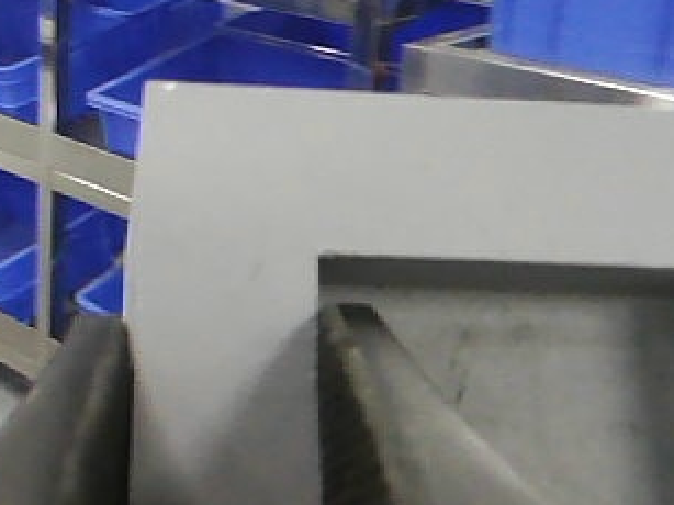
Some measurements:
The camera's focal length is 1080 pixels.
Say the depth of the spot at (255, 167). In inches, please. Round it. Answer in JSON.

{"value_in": 5}

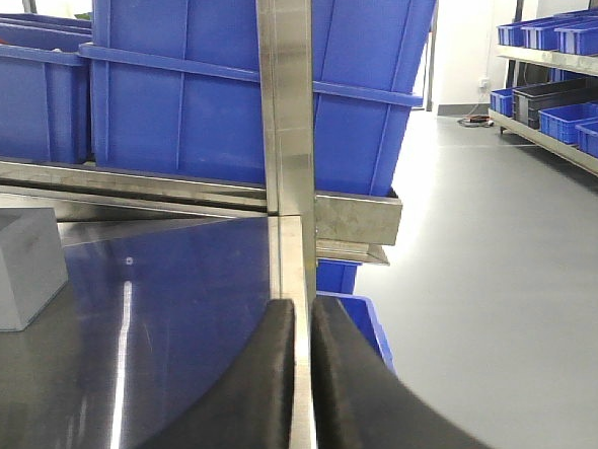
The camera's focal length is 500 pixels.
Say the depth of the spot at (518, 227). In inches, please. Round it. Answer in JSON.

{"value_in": 103}

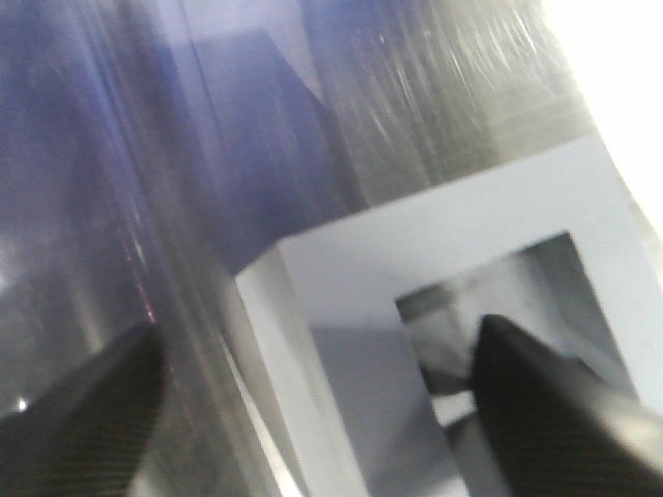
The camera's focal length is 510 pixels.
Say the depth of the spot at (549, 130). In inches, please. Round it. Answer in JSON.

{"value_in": 9}

